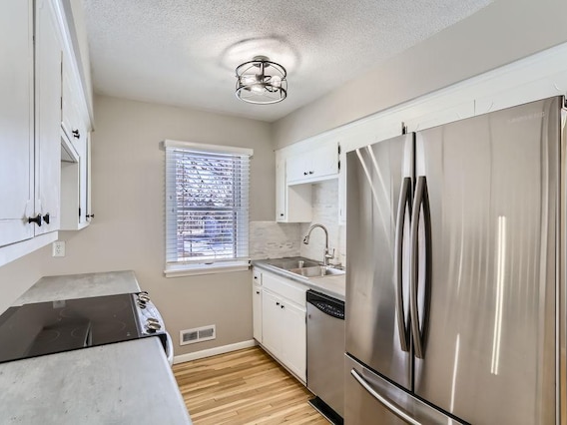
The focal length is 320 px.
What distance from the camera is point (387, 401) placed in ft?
4.92

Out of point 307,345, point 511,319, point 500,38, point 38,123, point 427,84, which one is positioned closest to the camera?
point 38,123

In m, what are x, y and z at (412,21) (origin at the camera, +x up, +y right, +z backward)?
(1.07, 0.73, -1.80)

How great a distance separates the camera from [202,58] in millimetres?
2236

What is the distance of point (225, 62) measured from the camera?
229 centimetres

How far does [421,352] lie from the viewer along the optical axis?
4.35 ft

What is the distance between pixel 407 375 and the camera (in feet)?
4.60

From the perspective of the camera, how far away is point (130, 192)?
304cm

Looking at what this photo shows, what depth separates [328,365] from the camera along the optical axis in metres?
2.31

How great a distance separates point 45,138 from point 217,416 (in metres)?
2.20

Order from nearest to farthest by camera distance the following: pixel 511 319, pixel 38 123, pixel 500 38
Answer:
pixel 38 123, pixel 511 319, pixel 500 38

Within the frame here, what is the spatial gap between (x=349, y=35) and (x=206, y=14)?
0.84 m

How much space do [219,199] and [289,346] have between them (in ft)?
5.39

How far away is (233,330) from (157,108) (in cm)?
240

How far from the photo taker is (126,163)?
9.90 feet

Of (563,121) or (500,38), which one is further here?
(500,38)

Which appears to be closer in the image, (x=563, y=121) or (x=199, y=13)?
(x=563, y=121)

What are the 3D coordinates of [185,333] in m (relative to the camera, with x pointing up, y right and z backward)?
(-1.21, -0.98, -3.22)

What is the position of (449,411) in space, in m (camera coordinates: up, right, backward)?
(-0.77, 0.64, -1.24)

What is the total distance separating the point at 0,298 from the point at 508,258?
2.43 meters

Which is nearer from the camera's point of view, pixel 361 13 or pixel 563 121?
pixel 563 121

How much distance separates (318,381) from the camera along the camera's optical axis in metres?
2.43

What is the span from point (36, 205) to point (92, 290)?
167cm
